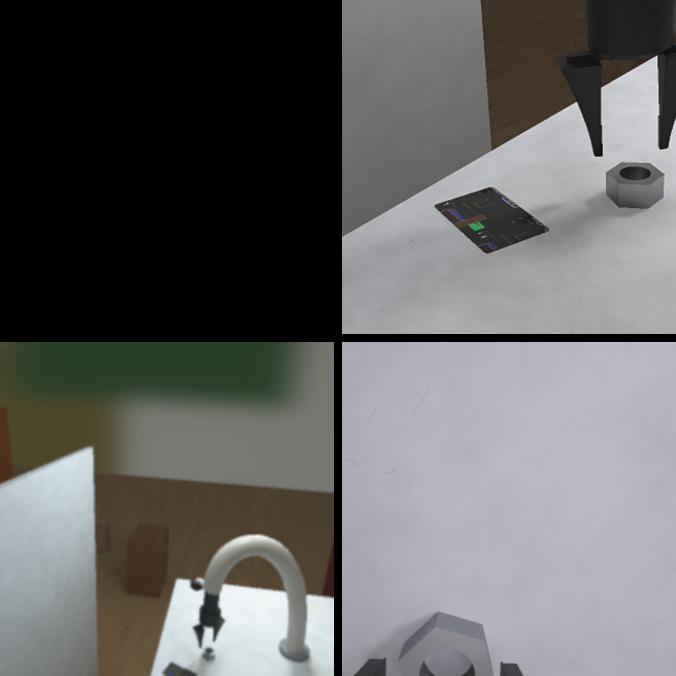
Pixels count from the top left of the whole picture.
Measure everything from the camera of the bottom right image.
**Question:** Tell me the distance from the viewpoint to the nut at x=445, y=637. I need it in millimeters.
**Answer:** I'd estimate 164 millimeters.

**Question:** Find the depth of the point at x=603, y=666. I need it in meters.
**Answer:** I'd say 0.195 meters.

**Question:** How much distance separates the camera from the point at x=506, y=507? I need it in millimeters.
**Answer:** Roughly 183 millimeters from the viewpoint.

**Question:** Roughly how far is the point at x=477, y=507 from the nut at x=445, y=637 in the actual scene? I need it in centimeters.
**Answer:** It's about 5.9 centimeters.

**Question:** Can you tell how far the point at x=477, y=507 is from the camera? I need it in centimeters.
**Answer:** It's about 18.2 centimeters away.

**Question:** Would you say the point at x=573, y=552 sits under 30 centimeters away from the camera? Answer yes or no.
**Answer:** Yes.

